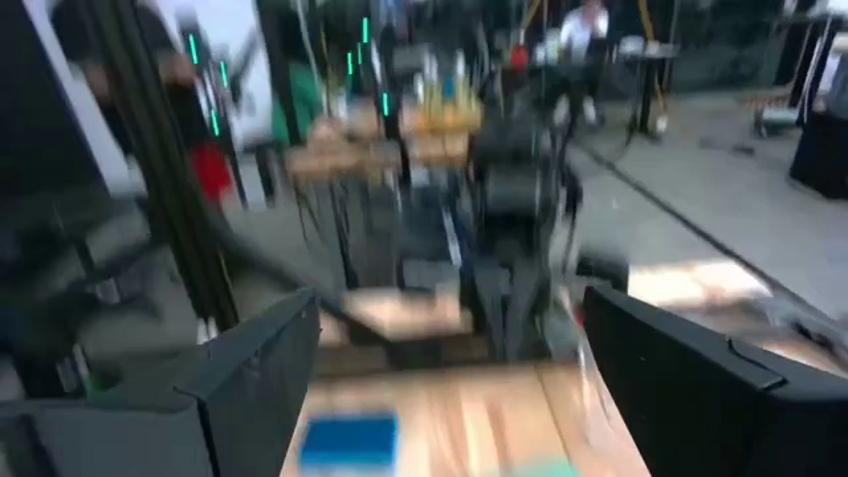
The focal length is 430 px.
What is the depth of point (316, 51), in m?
2.018
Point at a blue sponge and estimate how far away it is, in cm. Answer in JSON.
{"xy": [349, 441], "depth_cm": 46.7}
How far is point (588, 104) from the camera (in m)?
4.118
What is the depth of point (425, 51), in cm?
162.9
